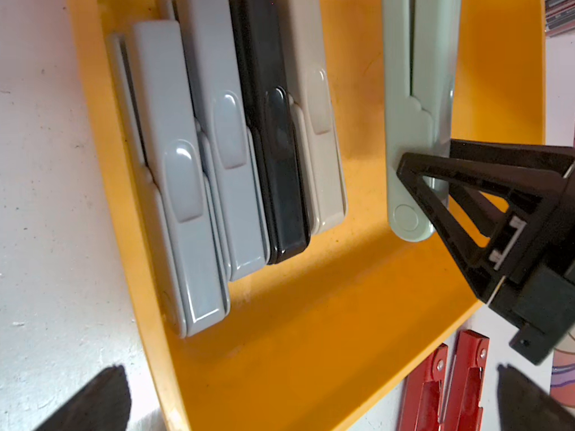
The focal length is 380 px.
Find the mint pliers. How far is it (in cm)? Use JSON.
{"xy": [419, 66], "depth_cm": 20.7}
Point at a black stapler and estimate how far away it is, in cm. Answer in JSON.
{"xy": [270, 118], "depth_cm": 19.5}
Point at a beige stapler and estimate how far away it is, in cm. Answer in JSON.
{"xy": [314, 94], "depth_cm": 21.1}
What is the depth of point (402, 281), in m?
0.311
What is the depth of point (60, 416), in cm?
7.6
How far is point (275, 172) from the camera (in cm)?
20.0
